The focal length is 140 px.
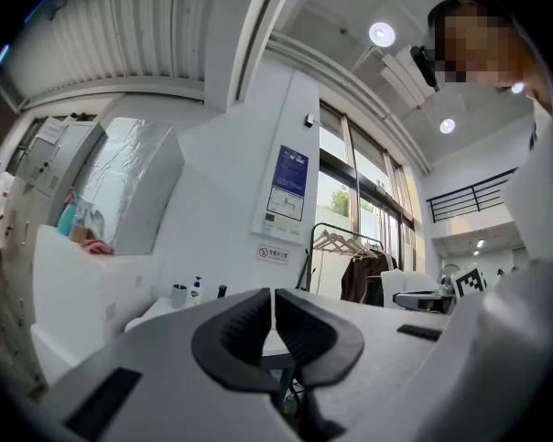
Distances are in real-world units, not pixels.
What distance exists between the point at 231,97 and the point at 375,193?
8.915 ft

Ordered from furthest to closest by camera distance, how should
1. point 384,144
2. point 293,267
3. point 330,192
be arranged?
point 384,144, point 330,192, point 293,267

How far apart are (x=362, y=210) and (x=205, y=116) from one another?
252.7 cm

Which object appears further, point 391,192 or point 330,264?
point 391,192

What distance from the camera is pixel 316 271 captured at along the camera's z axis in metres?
1.33

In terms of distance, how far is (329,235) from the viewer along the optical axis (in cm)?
112.8

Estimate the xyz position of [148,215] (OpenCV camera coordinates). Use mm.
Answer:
(-684, -32, 580)

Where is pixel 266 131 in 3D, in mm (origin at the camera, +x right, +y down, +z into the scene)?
(-93, -908, 1252)

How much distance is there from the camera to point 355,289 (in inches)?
49.40

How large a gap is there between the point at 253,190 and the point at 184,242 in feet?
2.03

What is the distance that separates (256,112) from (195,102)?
25.63 inches

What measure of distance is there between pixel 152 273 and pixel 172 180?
2.005ft

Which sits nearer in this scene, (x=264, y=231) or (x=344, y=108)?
(x=264, y=231)

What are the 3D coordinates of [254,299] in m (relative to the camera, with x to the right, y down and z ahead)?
(-0.015, 0.054, 0.086)

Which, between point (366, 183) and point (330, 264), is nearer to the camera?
point (330, 264)

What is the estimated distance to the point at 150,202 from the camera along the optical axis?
0.57 m

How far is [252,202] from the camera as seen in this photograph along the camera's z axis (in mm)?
1033

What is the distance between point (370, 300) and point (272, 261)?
2.228 ft

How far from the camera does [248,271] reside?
2.992 feet

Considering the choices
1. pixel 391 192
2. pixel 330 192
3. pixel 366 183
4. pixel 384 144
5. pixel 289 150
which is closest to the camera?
pixel 289 150

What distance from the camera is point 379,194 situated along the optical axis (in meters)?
2.33

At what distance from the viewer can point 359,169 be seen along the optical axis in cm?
255.2

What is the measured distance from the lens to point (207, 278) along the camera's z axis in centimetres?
79.3
